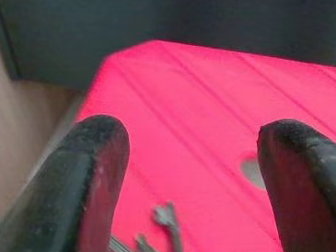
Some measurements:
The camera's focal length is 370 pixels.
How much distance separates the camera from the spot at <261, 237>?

196 millimeters

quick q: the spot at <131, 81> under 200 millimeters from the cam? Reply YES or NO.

NO

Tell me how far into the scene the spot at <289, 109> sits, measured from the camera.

273 millimeters

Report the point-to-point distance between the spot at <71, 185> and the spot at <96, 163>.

8 millimeters

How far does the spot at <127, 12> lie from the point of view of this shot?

488 millimeters

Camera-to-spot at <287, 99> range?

282 millimeters

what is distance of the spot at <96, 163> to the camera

70 millimeters

